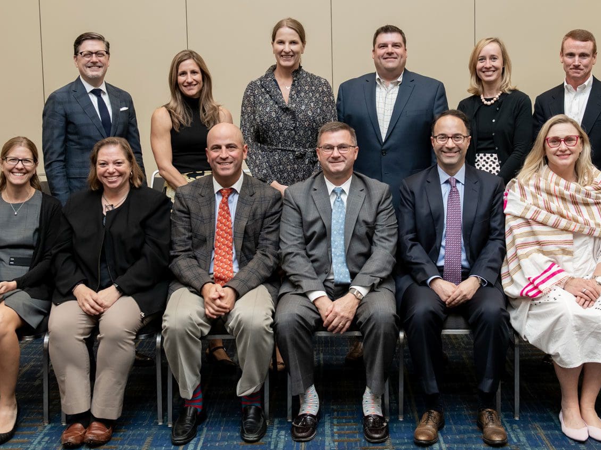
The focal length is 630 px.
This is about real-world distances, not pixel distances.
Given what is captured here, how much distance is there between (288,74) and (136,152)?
947mm

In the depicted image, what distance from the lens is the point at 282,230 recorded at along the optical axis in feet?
9.43

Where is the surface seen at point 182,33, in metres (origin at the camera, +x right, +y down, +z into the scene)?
(-1.07, -1.73, 5.77)

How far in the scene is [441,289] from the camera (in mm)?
2692

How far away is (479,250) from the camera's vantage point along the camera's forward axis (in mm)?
2837

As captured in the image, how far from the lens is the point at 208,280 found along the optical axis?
2.77 metres

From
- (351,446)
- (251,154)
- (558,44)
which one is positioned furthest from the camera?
(558,44)

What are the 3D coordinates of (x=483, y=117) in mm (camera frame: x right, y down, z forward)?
(957, -561, 3244)

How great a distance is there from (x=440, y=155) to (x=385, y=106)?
1.79ft

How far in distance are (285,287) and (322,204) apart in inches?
16.1

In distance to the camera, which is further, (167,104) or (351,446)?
(167,104)

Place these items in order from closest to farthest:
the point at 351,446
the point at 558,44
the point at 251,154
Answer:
the point at 351,446 → the point at 251,154 → the point at 558,44

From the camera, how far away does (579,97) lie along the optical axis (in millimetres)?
3357

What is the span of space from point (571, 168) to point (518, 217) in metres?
0.34

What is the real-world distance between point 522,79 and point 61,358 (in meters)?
4.65

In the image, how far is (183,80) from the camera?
3.27m

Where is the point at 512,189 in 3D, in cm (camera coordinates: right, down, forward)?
(98, -16, 285)

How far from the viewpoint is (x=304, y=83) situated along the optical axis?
3257 mm

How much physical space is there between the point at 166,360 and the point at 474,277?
5.77ft

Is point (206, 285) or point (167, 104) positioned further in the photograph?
point (167, 104)

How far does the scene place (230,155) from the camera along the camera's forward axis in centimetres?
284

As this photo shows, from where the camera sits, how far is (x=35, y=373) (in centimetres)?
343
